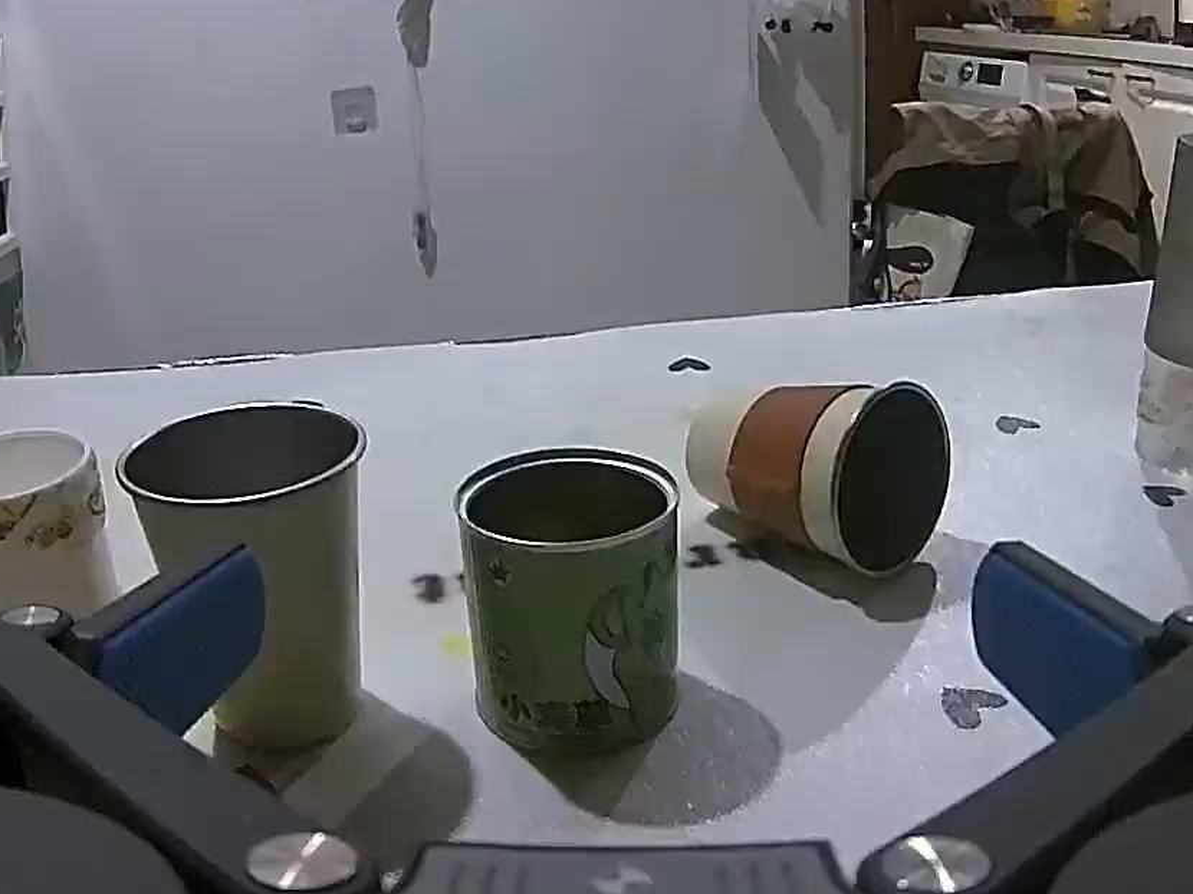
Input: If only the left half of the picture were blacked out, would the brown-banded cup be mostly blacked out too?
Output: no
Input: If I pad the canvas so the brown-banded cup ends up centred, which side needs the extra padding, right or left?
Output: right
